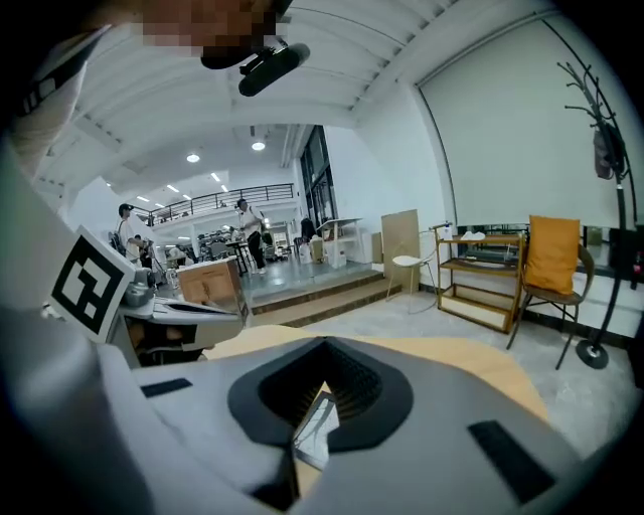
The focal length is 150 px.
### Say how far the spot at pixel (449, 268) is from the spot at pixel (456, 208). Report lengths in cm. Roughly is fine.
Looks like 73 cm.

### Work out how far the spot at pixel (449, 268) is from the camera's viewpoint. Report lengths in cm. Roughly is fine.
It's about 107 cm away.

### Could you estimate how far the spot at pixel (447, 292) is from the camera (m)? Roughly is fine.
Estimated at 1.23 m.

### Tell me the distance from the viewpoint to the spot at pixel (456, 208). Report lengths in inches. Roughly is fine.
Maybe 50 in.

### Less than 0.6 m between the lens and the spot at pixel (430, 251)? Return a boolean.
false

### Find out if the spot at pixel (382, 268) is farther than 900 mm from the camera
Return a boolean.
true

